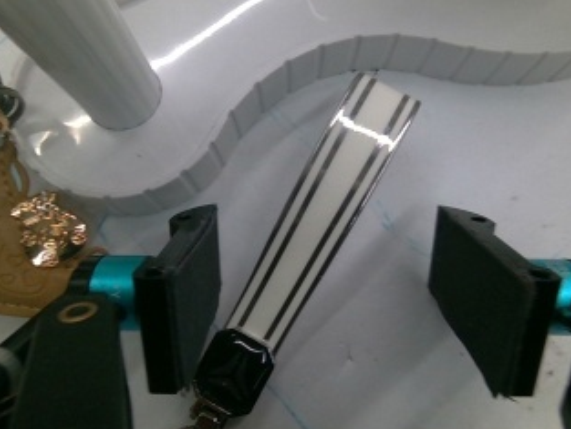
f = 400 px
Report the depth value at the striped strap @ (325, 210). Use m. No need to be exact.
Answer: Approximately 0.09 m
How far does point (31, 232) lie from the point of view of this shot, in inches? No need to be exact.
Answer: Approximately 4 in
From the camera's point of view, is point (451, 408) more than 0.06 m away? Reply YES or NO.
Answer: YES
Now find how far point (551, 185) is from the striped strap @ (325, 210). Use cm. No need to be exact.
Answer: Approximately 7 cm
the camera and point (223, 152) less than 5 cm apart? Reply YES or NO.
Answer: NO
